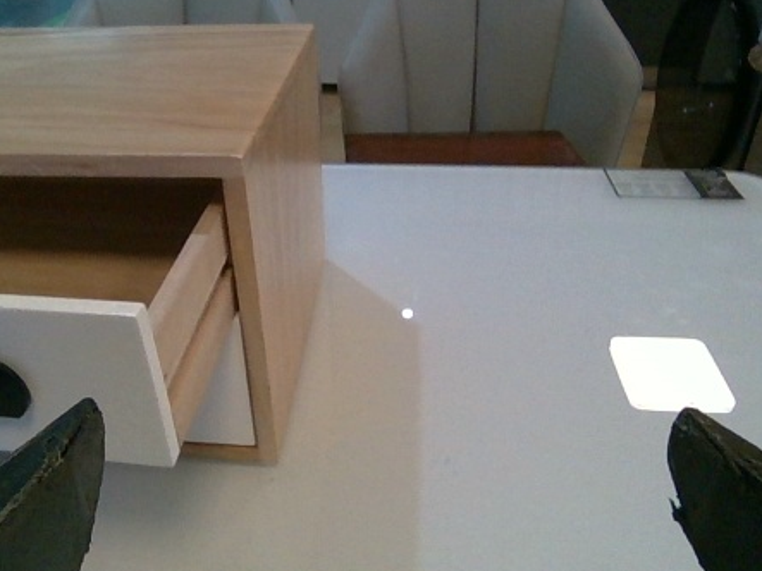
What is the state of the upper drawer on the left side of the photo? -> Open
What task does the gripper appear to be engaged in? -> The gripper appears to be opening or closing a drawer of a small wooden cabinet on a table.
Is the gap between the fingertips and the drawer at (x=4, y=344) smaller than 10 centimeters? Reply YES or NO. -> NO.
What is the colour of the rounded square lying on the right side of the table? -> White
